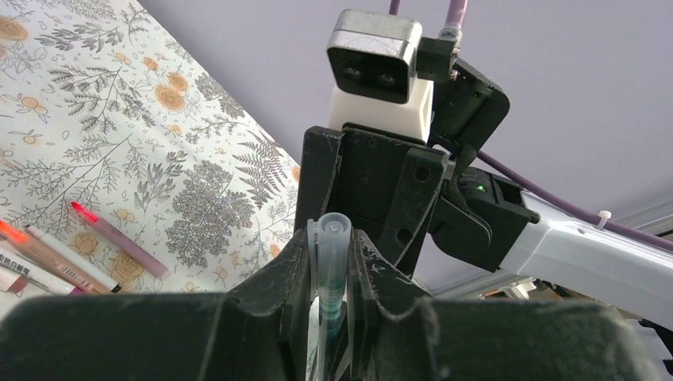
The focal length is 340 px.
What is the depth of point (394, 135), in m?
0.19
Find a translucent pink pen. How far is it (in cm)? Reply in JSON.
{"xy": [99, 224], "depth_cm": 30.3}
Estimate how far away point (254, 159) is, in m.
0.53
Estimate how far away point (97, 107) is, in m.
0.36
